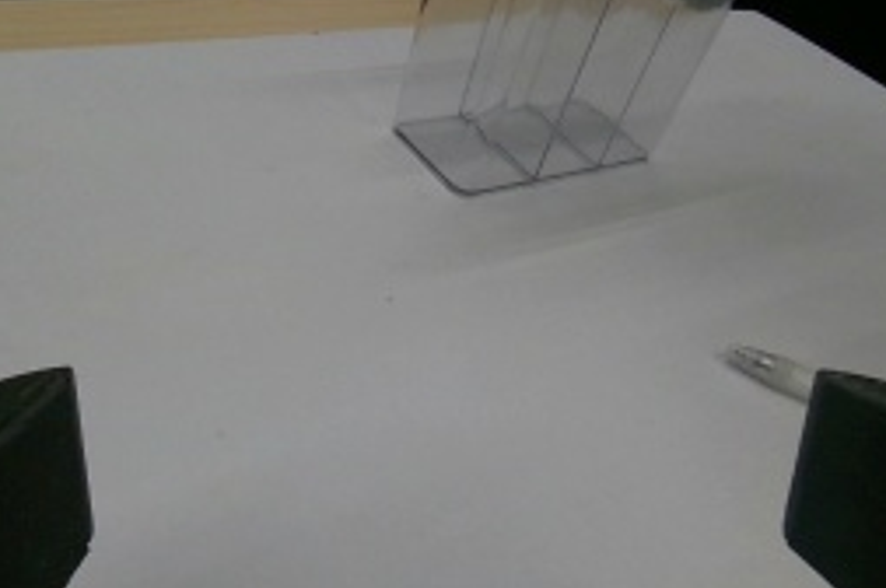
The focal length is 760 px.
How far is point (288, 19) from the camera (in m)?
0.45
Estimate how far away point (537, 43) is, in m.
0.32
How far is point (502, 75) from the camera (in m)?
0.33
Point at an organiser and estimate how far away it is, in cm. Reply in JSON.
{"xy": [558, 78], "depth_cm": 33.0}
